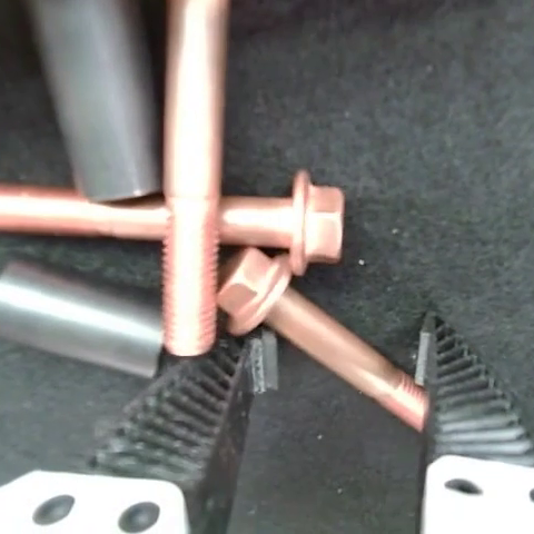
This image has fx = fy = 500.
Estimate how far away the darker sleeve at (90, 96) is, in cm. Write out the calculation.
Real span ~ 2.0 cm
Edge pixels: (53, 106), (153, 80)
Span in pixels = sqrt((153 - 53)**2 + (106 - 80)**2) = 103 px
Distance from the camera = focal length * real span / span in pixels = 500 * 2.0 / 103 = 9.7 cm
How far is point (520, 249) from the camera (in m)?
0.125
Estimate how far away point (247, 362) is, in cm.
11.5
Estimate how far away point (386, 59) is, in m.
0.108
